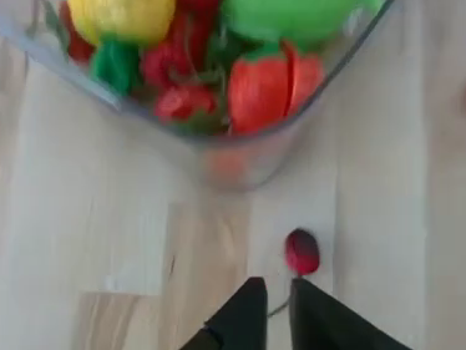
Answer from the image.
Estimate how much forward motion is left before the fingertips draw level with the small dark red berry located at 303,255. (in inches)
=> 3.1 inches
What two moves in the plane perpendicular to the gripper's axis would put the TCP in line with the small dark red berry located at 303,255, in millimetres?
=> right by 19 millimetres, then down by 25 millimetres
